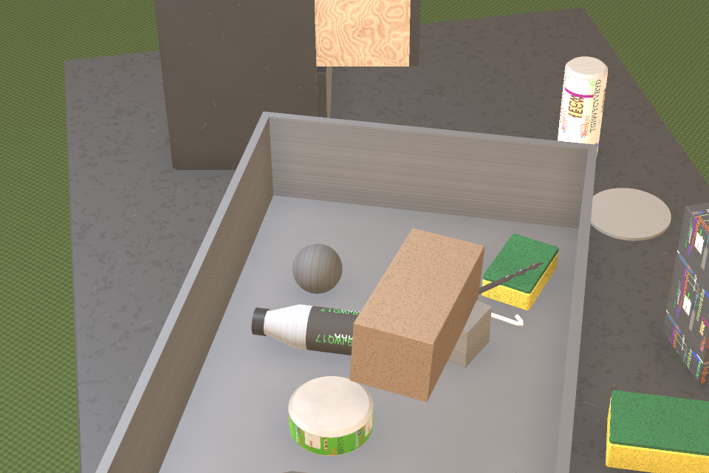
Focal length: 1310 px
1. Find the depth of the point at column 540, row 92. Use centimeters. Format: JSON
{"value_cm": 184}
2. So how far away from us is the box @ column 416, row 315 in this picture, in centimeters? Format: JSON
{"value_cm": 126}
3. The coaster @ column 629, row 214 and the point at column 153, row 392: which is further from the camera? Format: JSON
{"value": "coaster @ column 629, row 214"}
